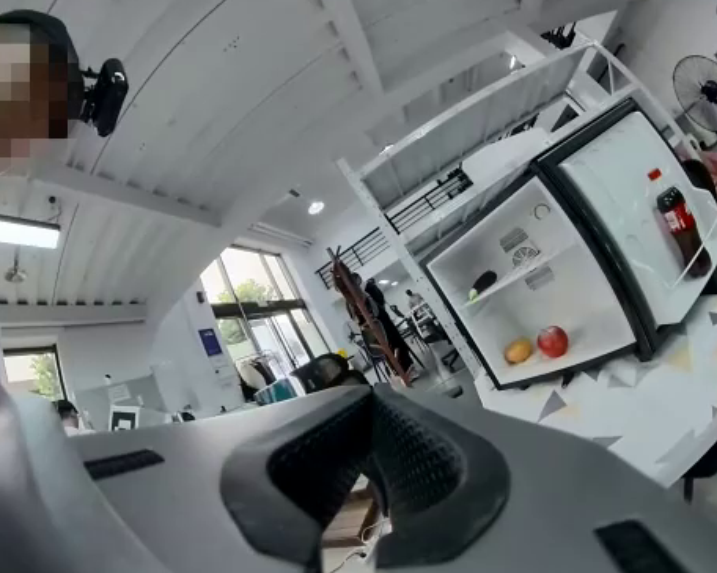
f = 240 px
Depth to point (x=408, y=120), please. [m] Format: JSON
=> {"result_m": 4.06}
nearer the camera? point (x=238, y=158) or point (x=220, y=235)
Format: JSON
=> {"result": "point (x=238, y=158)"}
Point (x=183, y=213) — depth, in m? Format: JSON
=> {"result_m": 1.73}
